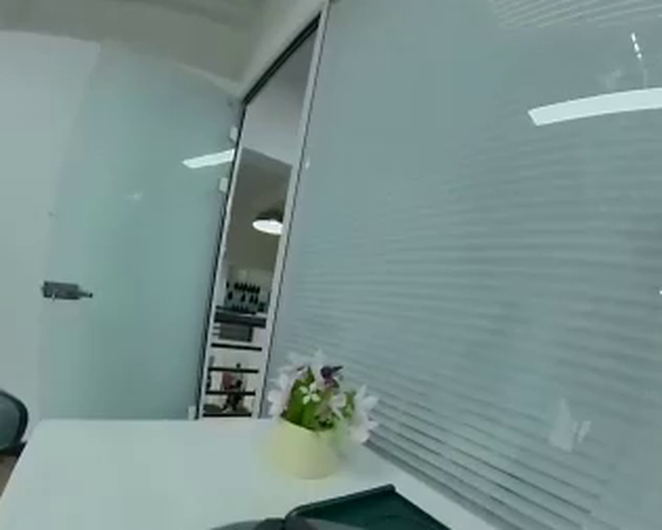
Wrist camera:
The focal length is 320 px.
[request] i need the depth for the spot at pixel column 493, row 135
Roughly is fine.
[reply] It's 0.58 meters away.
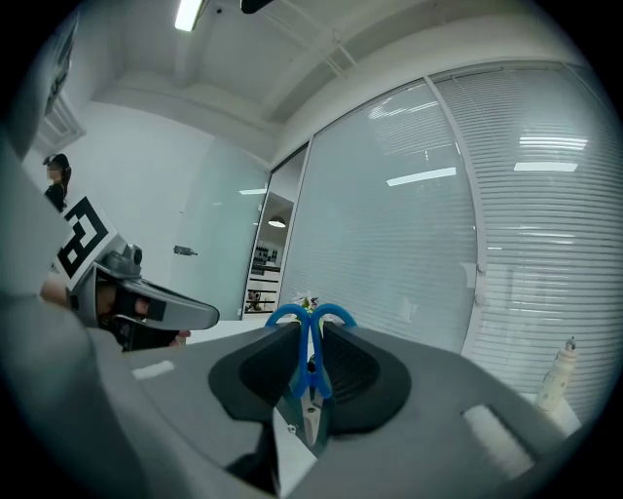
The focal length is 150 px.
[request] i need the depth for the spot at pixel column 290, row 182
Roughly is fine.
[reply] It's 2.22 meters away.
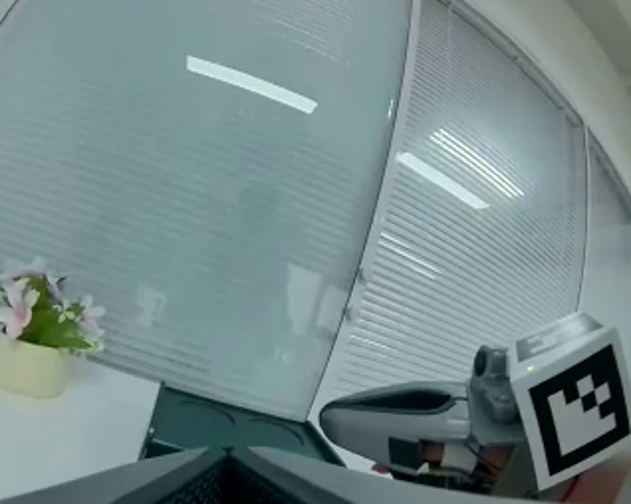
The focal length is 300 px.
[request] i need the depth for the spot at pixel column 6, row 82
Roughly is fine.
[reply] It's 0.46 meters away.
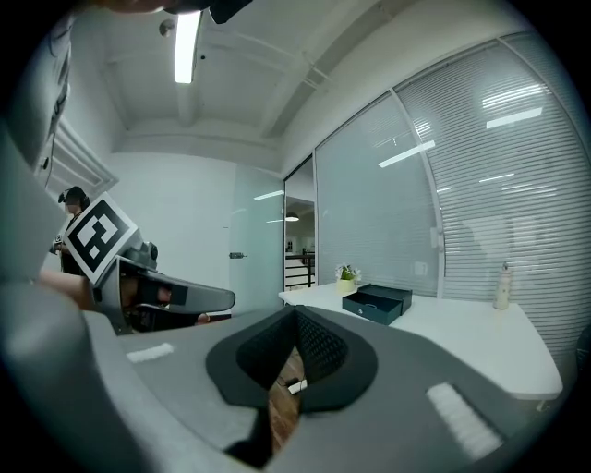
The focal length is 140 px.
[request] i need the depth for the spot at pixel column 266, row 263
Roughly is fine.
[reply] It's 2.21 meters away.
